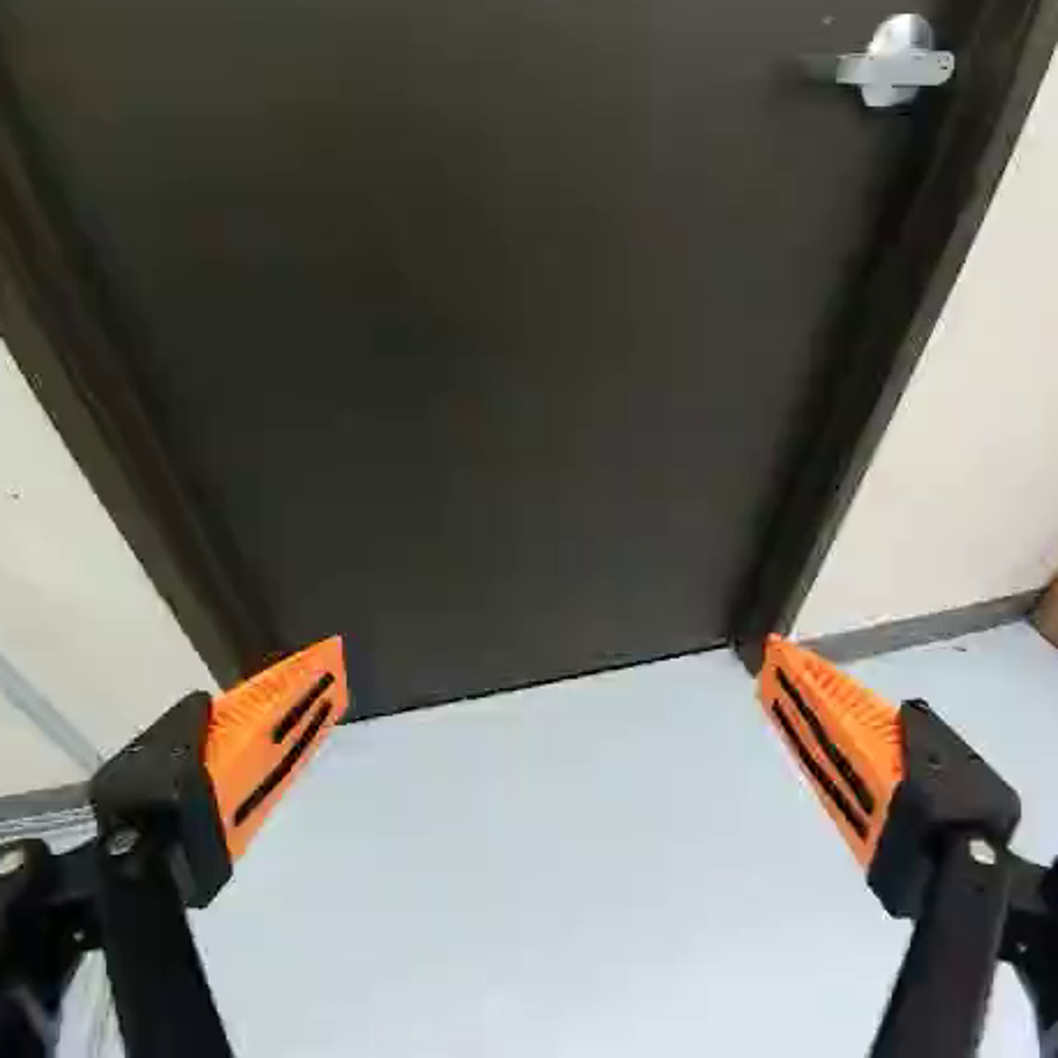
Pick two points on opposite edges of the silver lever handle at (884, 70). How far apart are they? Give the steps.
Real size ≈ 7.5 cm
Endpoints: (870, 41), (902, 107)
Size in pixels = √((902 - 870)² + (107 - 41)²) = 73 px
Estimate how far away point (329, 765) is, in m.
0.968
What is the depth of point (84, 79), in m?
0.449
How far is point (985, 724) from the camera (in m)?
1.074
